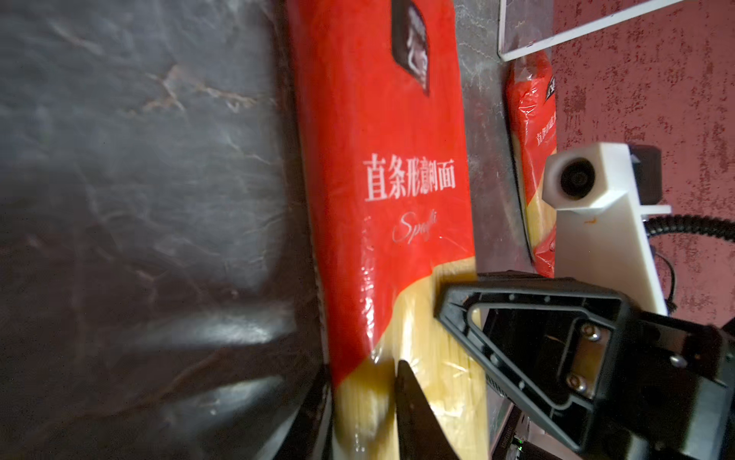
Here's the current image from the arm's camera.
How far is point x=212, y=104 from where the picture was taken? Depth: 7.0 centimetres.
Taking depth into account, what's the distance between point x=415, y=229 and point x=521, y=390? Around 8.3 centimetres, point to point.
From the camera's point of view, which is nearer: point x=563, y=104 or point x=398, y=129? The closer one is point x=398, y=129.
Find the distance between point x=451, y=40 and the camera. 11.7 centimetres.
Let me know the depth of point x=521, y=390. It's 11.2 centimetres away.
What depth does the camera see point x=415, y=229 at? I'd say 9.6 centimetres.
